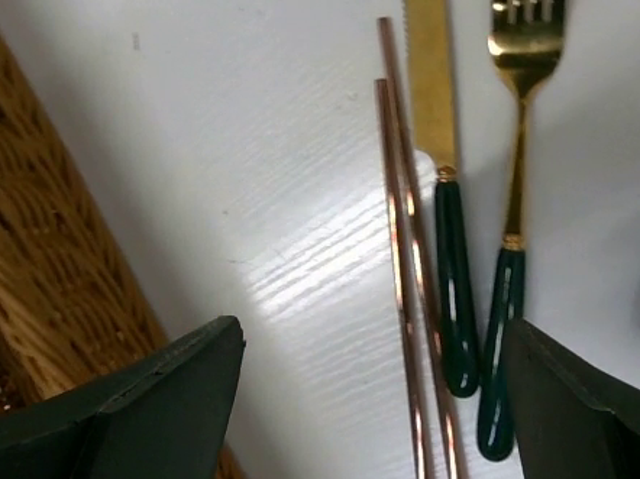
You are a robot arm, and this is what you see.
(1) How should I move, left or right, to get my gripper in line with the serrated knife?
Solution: right
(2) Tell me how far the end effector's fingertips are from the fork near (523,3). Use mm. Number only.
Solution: 118
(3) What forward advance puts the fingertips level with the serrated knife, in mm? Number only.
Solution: 43
